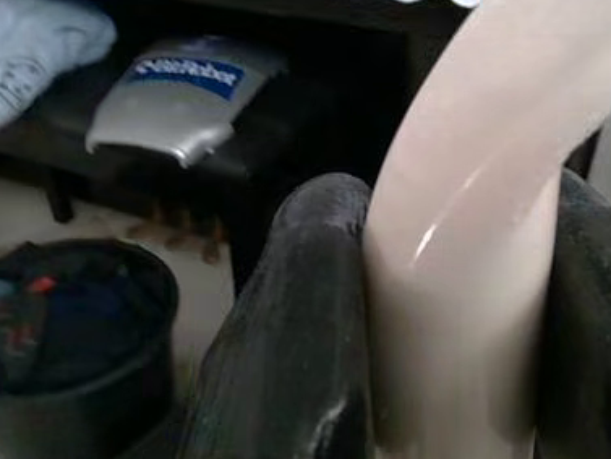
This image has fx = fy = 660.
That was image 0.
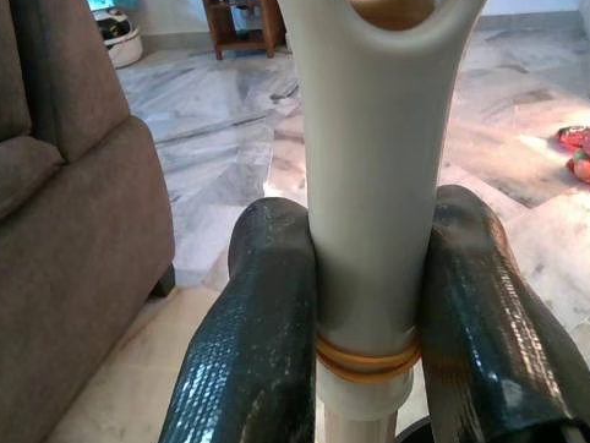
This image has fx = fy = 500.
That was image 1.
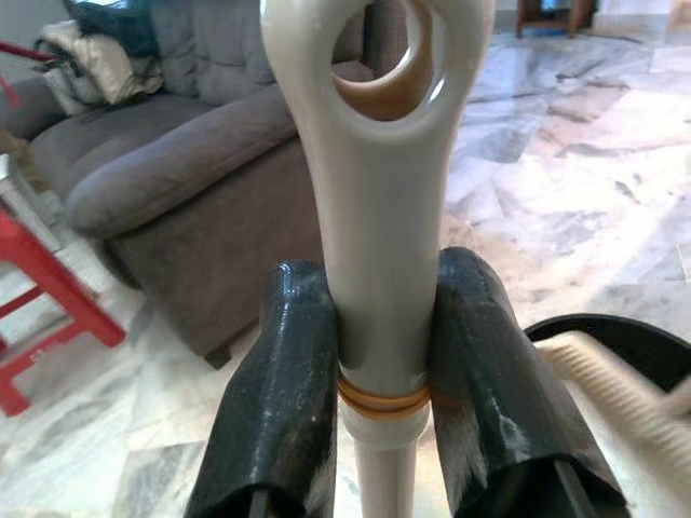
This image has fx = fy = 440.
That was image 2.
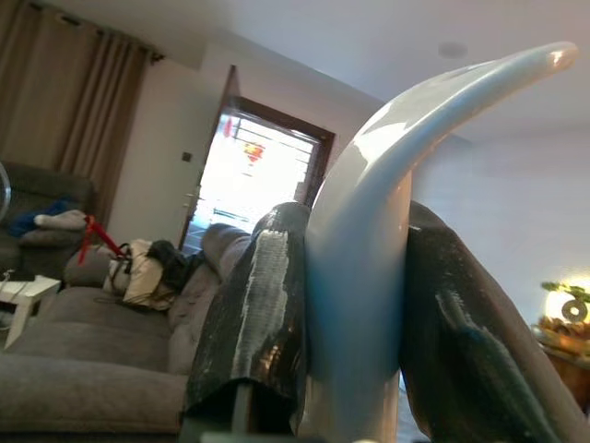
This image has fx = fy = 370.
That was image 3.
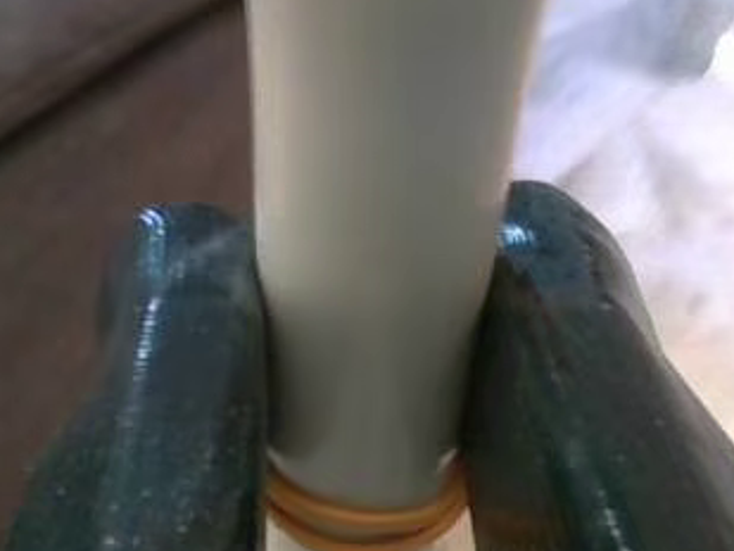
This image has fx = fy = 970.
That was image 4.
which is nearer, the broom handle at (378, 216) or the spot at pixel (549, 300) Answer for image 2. The broom handle at (378, 216).
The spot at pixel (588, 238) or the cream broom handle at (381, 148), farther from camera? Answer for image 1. The spot at pixel (588, 238).
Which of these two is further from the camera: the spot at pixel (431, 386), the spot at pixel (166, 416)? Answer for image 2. The spot at pixel (166, 416).
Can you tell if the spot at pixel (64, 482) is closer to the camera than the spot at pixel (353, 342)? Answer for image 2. No.
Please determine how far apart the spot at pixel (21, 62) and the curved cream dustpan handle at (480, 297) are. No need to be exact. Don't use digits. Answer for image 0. Ninety-two centimetres.
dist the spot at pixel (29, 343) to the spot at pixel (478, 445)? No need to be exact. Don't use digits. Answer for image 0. Eighty-two centimetres.
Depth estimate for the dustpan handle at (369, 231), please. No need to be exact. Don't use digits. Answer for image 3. Seven centimetres.
